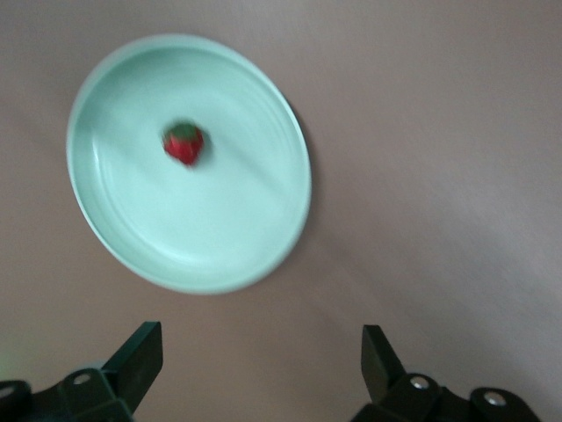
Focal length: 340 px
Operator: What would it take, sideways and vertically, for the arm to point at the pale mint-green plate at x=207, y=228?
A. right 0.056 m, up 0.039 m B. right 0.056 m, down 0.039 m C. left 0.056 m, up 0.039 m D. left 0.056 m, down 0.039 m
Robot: C.
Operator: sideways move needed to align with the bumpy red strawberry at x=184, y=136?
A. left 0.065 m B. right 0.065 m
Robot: A.
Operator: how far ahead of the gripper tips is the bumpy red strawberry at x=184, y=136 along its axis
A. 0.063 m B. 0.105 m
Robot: B.
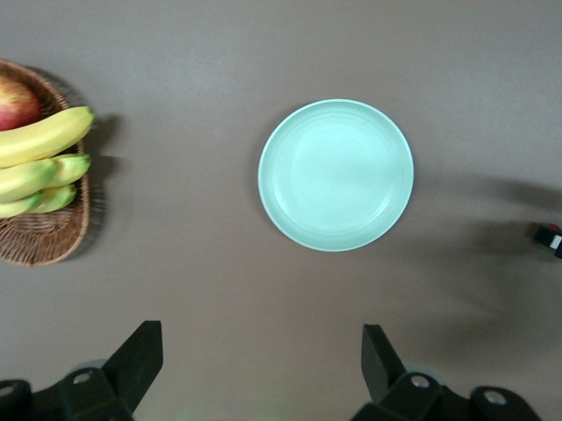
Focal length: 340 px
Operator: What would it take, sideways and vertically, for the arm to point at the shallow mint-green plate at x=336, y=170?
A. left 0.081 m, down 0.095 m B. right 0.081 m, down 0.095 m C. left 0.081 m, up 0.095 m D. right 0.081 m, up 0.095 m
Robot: D.
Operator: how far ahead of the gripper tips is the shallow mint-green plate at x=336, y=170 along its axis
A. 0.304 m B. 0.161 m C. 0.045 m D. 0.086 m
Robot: A.
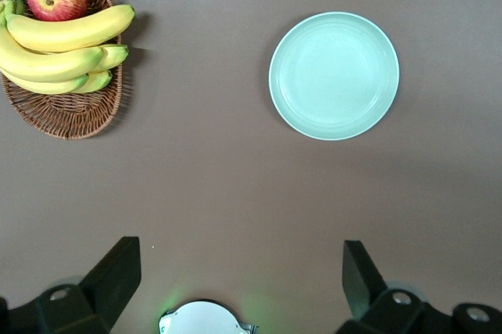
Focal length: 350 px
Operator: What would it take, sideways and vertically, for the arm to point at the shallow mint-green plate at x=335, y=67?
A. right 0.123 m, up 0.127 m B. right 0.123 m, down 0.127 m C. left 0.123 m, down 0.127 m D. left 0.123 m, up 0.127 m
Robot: A.
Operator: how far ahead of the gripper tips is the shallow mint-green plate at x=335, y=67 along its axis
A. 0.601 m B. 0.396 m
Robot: B.
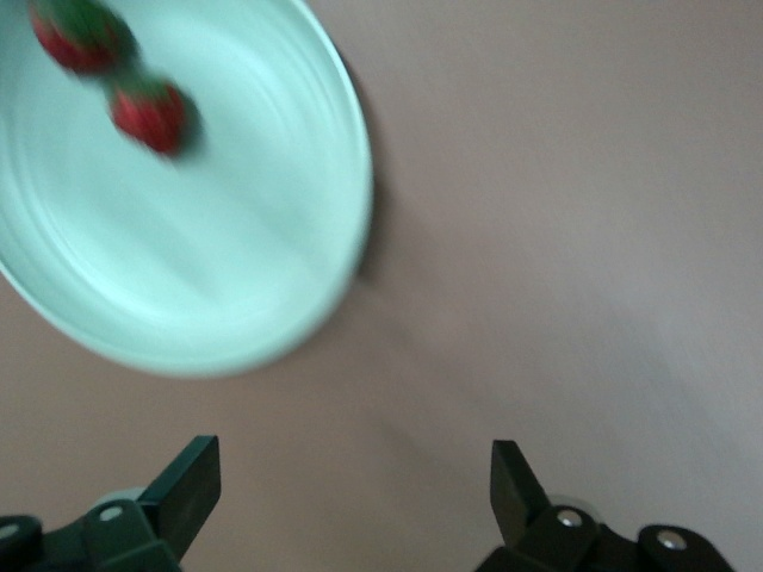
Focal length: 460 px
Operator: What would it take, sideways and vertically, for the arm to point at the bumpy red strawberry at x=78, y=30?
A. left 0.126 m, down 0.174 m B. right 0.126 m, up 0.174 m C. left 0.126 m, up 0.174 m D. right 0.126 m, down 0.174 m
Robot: C.
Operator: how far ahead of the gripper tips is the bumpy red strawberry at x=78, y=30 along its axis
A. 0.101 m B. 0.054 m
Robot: B.
